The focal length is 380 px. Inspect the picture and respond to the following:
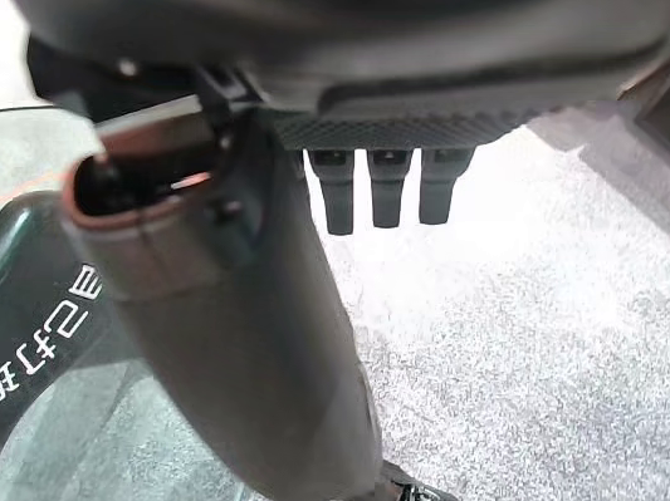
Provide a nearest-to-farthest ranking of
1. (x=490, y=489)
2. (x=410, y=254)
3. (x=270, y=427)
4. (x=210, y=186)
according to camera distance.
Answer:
1. (x=210, y=186)
2. (x=270, y=427)
3. (x=490, y=489)
4. (x=410, y=254)

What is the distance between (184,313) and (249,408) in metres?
0.026

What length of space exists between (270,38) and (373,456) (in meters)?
0.106

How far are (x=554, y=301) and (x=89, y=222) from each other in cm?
68.5

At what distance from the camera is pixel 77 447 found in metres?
0.576

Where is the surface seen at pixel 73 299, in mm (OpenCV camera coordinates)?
(-201, 38, 303)

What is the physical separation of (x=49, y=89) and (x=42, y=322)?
315 mm

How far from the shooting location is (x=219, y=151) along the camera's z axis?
0.194 ft

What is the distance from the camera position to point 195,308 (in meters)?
0.062

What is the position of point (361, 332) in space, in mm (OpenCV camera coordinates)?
(43, 133, 619)

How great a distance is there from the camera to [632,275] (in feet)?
2.014

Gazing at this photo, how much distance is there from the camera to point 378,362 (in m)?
0.597

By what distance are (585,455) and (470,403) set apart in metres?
0.166

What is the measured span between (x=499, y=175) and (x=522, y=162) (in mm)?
57

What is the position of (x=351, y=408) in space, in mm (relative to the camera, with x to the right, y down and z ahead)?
(4, 38, 91)

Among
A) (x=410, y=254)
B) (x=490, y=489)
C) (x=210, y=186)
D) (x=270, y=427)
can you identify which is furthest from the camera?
(x=410, y=254)

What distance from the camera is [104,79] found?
54 mm

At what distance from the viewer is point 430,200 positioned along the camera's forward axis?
0.135 metres

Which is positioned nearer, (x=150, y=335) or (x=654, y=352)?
(x=150, y=335)

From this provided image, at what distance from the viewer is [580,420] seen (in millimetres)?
536

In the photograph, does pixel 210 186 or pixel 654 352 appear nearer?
pixel 210 186

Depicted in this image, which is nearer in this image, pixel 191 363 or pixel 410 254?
pixel 191 363

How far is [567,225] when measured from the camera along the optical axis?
0.664 m
